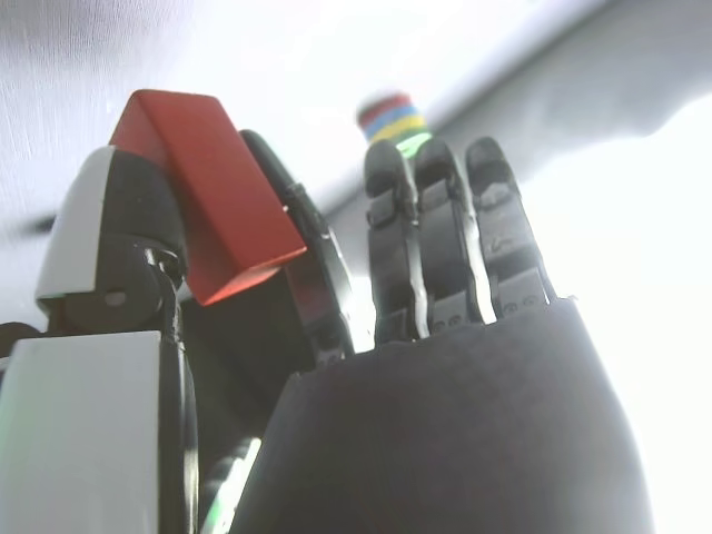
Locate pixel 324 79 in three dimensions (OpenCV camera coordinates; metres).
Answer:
(-0.030, -0.107, 0.192)

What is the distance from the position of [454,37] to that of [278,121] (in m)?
0.11

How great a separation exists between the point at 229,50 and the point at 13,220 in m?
0.14

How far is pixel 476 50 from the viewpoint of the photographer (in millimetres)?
242

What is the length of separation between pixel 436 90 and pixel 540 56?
0.10 metres

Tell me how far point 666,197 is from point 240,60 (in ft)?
1.02

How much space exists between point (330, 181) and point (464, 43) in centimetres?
19.1

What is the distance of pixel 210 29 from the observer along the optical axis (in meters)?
0.13

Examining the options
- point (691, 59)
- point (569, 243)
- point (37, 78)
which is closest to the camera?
point (37, 78)

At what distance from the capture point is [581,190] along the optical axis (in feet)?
1.04

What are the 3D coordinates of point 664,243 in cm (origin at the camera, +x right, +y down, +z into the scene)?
(23.3, -3.4, 29.9)

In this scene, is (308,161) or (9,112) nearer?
(9,112)

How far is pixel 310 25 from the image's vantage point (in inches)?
5.82

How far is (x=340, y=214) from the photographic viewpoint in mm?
523

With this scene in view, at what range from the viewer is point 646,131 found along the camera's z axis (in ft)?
0.89

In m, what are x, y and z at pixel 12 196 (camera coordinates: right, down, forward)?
(-0.165, -0.039, 0.159)

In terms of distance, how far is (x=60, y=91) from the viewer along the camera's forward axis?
0.396 feet

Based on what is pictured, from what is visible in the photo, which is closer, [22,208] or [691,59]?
[22,208]

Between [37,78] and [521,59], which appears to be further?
[521,59]

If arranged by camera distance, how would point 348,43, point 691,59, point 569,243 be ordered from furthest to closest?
point 569,243 → point 691,59 → point 348,43

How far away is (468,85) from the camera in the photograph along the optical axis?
29.8cm

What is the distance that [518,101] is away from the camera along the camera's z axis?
1.069 feet

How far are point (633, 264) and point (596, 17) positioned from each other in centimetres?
20.0
